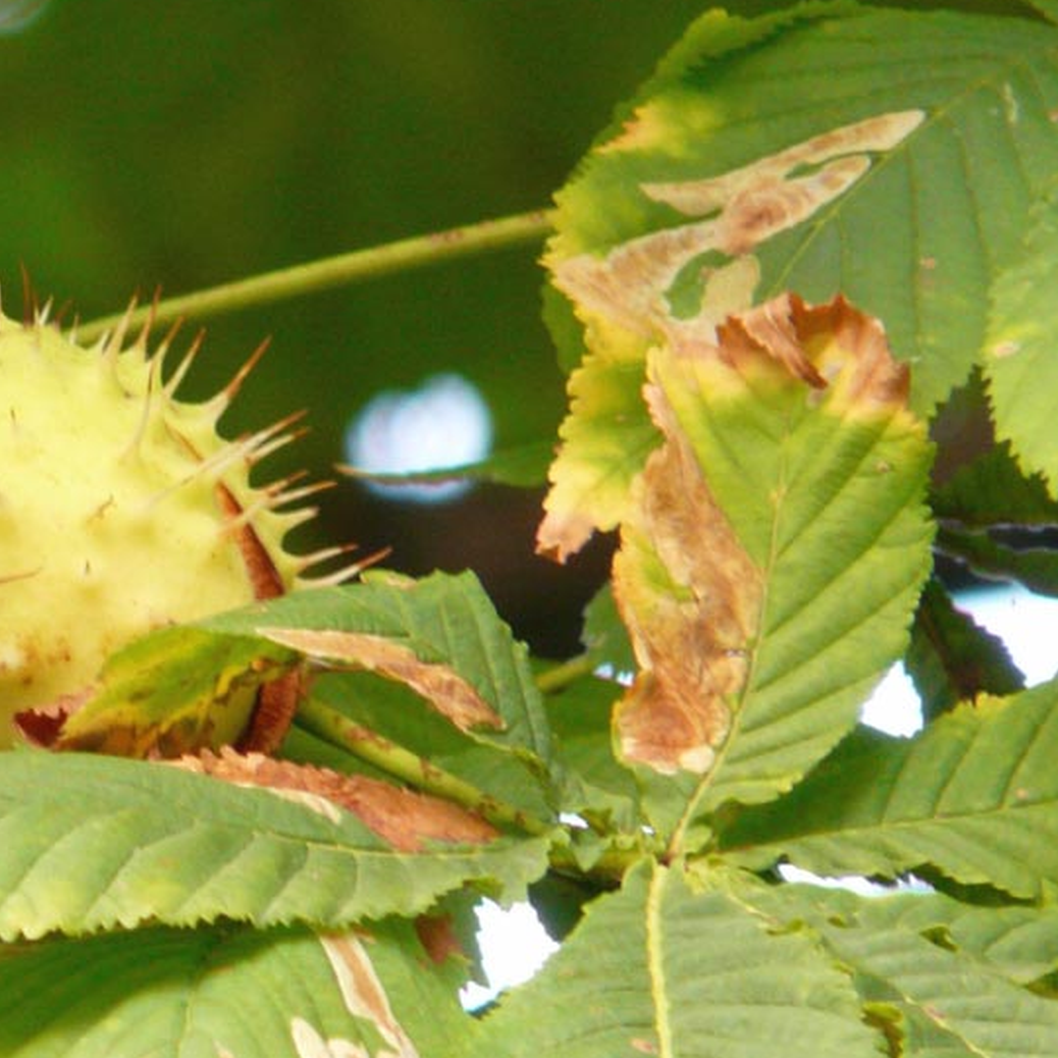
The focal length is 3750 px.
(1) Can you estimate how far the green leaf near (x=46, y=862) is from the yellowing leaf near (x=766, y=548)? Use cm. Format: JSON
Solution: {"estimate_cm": 9.2}
